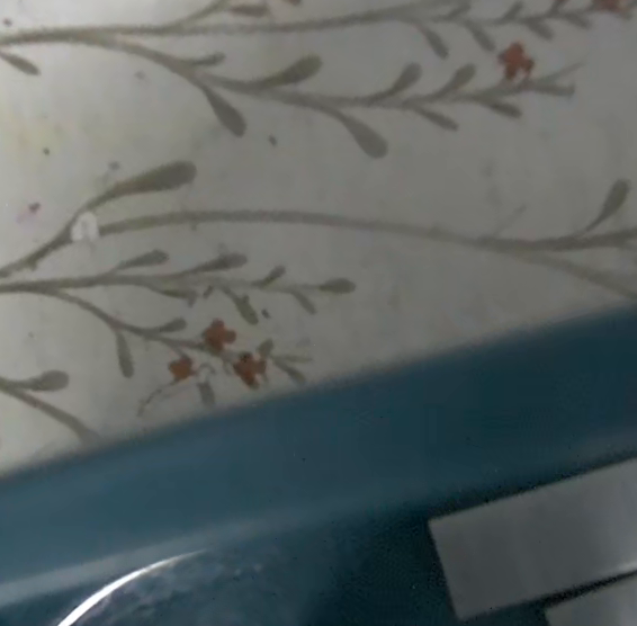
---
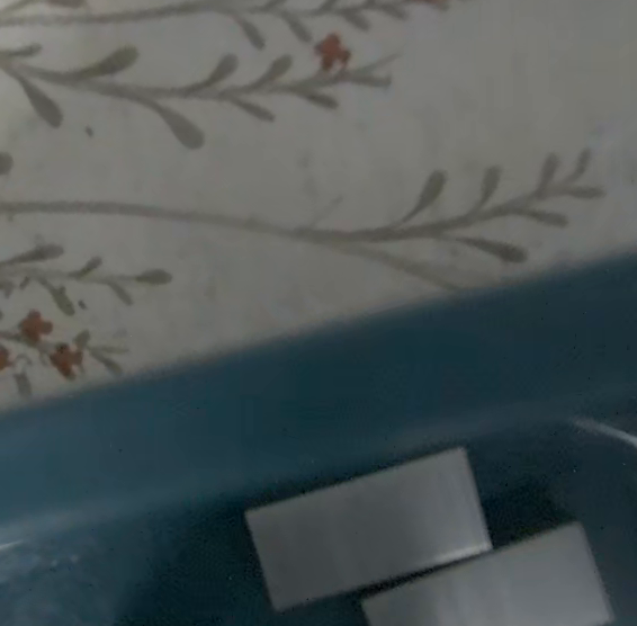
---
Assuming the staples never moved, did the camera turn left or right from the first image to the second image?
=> right
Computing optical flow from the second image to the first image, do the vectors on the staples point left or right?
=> right
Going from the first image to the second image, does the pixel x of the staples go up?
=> no
